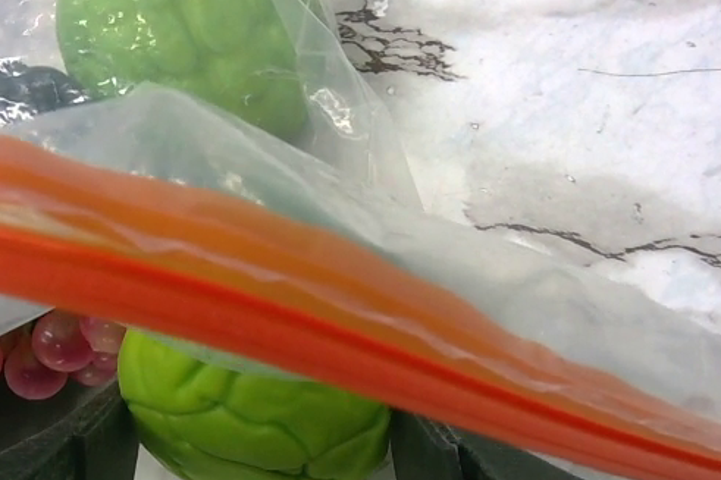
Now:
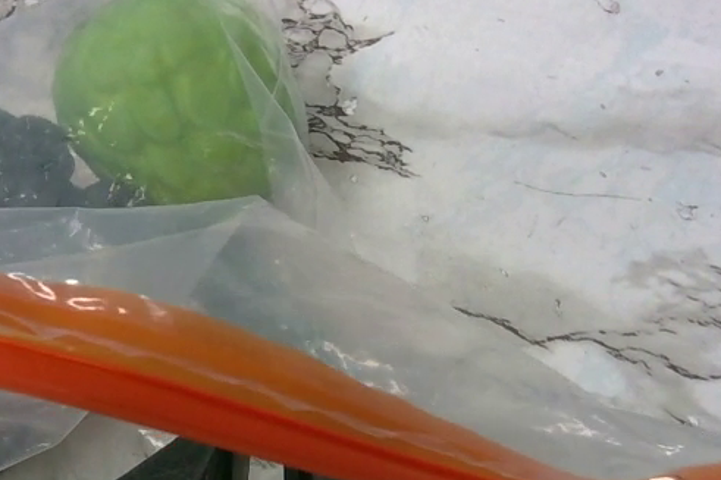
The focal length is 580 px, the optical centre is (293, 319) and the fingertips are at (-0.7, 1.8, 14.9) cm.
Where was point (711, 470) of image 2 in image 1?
out of view
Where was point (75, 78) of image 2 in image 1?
[75, 11]
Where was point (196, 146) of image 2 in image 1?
[215, 75]
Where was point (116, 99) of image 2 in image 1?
[122, 29]
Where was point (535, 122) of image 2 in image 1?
out of view
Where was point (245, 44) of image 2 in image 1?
out of view
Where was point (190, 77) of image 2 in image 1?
out of view
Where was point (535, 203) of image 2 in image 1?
[605, 91]
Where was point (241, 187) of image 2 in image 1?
[271, 119]
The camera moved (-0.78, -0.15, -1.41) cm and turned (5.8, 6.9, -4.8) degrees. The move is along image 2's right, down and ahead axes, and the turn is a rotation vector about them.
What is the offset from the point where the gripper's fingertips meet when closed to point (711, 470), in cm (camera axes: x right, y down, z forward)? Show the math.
Same point in image 1: out of view, so can't triangulate
Depth ~ 14.1 cm
Right of the camera = (x - centre x) * depth / focal length = (711 - 293) * 14.1 / 580 = 10.2 cm
Down from the camera = (y - centre y) * depth / focal length = (470 - 319) * 14.1 / 580 = 3.7 cm
From the fingertips = (right, down, depth) - fingertips = (10.2, 3.7, 14.1) - (-0.7, 1.8, 14.9) = (10.9, 1.9, -0.8) cm
If I closed now, would that point be between the fingertips? no
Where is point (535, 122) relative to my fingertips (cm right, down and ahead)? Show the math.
Same point in image 1: out of view, so can't triangulate
Depth ~ 18.2 cm
Right of the camera ~ 7.7 cm
Down from the camera ~ -6.3 cm
From the fingertips = (right, down, depth) - fingertips = (7.7, -6.3, 18.2) - (-0.7, 1.8, 14.9) = (8.4, -8.1, 3.3) cm
If I closed now, would that point be between the fingertips? no
